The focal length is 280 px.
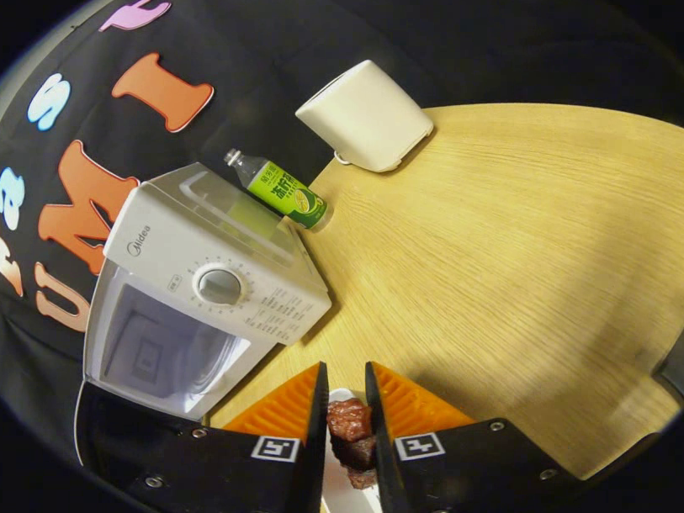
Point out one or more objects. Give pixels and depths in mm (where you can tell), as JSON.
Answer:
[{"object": "microwave oven", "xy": [204, 283], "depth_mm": 215}, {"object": "green-labelled bottle", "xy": [280, 189], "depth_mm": 394}, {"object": "white container", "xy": [352, 510]}, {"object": "cream-coloured appliance", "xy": [364, 117], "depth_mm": 318}]

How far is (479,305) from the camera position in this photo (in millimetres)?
172

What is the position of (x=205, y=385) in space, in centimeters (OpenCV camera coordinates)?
(-20.1, 22.0, 31.8)

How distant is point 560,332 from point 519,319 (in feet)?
0.105

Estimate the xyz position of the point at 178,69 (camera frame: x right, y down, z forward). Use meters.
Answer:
(-0.433, -0.553, 0.435)

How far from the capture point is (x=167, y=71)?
1.388 ft

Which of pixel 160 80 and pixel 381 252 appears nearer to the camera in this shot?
pixel 381 252

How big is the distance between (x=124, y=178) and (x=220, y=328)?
610 mm

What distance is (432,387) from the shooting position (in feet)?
0.529

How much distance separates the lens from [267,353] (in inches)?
13.83

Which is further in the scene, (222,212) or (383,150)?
(383,150)

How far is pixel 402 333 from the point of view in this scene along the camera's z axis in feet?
0.694

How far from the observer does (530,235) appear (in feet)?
0.541

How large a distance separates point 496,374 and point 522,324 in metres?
0.040

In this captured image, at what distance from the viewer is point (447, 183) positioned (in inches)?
10.63

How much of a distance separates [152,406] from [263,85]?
84.4 cm

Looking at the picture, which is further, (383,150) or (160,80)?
(160,80)

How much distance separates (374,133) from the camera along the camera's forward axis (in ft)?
1.104
